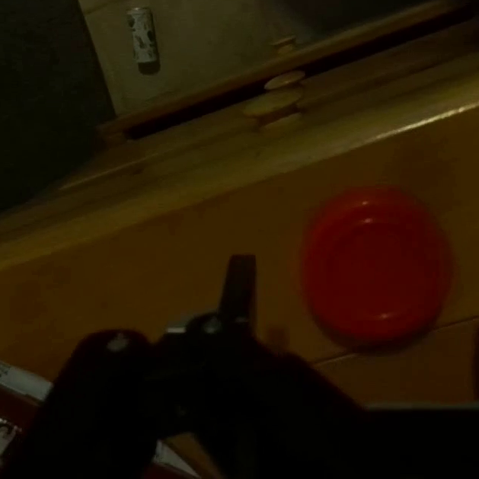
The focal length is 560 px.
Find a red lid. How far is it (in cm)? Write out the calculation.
Pixel: (377, 259)
Edge pixels: (300, 274), (452, 262)
Size in the image = √((452 − 300)² + (274 − 262)²) = 152 px
True size ≈ 5.7 cm
Distance = focal length × true size / size in the image = 560 × 5.7 / 152 = 21.0 cm
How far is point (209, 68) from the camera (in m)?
1.022
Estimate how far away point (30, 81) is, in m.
1.010
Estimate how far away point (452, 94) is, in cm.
19.5
